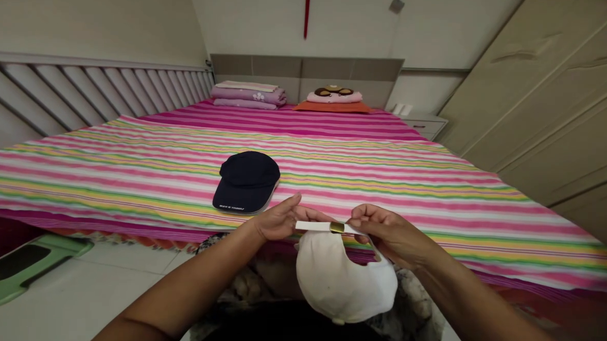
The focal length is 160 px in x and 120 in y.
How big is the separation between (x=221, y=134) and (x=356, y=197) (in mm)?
847

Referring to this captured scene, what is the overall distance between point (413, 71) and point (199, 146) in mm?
2126

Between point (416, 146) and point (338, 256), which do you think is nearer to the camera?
point (338, 256)

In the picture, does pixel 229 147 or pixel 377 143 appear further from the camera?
pixel 377 143

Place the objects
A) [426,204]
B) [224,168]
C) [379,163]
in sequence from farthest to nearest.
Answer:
[379,163] > [426,204] > [224,168]

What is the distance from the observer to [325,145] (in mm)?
856

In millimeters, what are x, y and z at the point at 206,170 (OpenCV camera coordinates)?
(-363, 2, 583)

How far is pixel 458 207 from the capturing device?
1.702ft

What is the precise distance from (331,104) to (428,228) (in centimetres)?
159.7

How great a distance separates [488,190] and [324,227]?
28.15 inches

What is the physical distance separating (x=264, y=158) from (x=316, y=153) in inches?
13.17

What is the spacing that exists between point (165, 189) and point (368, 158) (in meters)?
0.800

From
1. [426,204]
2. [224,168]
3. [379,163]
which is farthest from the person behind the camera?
[379,163]

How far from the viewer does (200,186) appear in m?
0.503

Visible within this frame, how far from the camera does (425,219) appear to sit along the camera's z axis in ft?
1.520

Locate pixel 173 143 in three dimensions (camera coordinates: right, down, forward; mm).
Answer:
(-645, -177, 767)

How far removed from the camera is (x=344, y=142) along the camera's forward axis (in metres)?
0.913

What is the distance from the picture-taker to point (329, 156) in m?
0.734

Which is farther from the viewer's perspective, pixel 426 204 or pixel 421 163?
pixel 421 163

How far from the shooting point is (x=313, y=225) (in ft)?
0.794

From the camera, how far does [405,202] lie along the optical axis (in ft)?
1.691

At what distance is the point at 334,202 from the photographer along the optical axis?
0.494 meters

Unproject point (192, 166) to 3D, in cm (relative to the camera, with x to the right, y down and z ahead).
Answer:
(-43.2, -2.2, 60.2)
